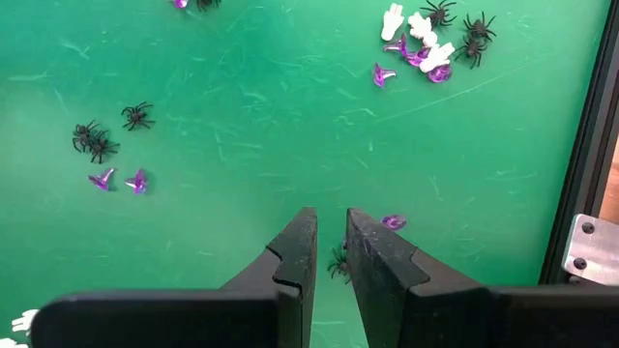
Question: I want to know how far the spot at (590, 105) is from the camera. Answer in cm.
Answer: 28.7 cm

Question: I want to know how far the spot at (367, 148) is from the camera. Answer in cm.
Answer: 29.6 cm

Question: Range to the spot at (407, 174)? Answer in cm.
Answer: 29.1 cm

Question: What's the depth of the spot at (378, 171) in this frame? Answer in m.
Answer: 0.293 m

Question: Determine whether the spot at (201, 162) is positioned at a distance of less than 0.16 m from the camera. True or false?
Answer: False

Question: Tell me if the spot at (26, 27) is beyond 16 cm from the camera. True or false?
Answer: True

